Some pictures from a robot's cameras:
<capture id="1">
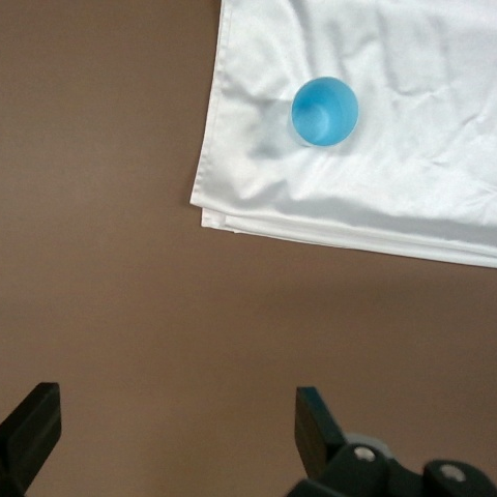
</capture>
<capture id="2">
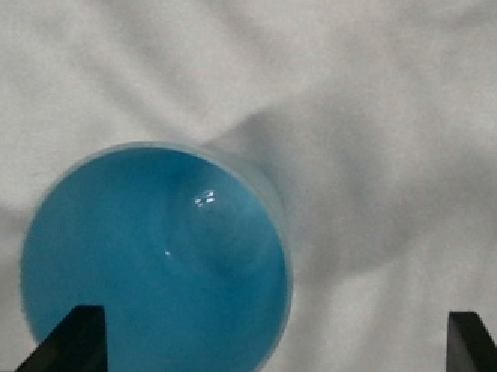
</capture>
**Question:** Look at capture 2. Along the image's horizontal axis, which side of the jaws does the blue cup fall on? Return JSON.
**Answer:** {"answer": "left"}

